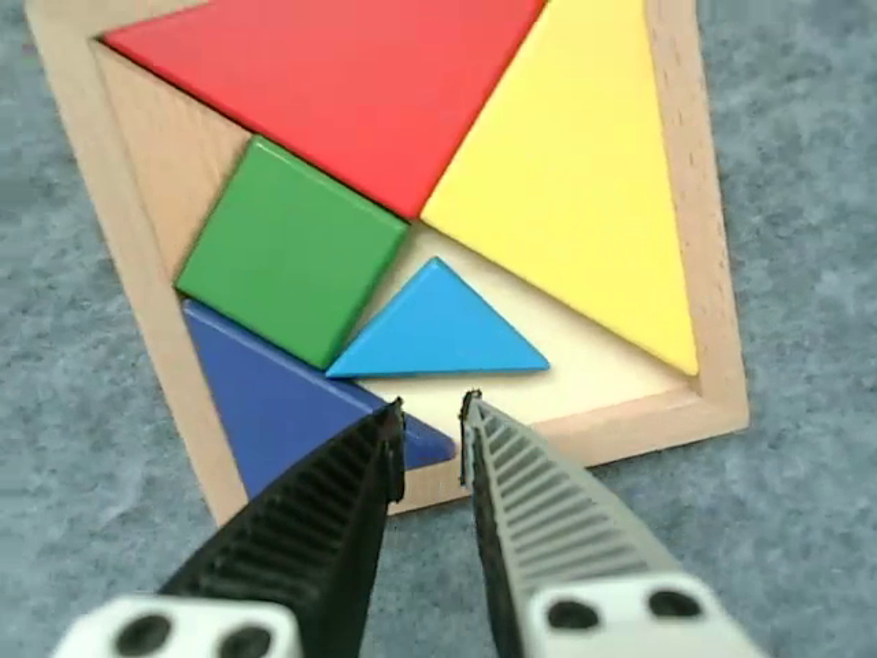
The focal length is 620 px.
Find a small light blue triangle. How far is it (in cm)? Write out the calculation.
Location: (436, 332)
Edge pixels: (434, 258), (438, 374)
Span in the image = sqrt((438 - 434)**2 + (374 - 258)**2) = 116 px
Actual span ~ 2.5 cm
Distance = focal length * actual span / span in the image = 620 * 2.5 / 116 = 13.4 cm
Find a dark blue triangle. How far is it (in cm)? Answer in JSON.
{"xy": [280, 406], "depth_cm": 13.4}
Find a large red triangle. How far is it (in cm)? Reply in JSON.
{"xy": [356, 76], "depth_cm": 11.7}
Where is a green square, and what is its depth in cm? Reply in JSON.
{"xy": [291, 254], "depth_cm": 12.5}
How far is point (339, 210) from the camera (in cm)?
12.3
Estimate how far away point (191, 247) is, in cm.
12.6
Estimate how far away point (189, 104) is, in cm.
11.9
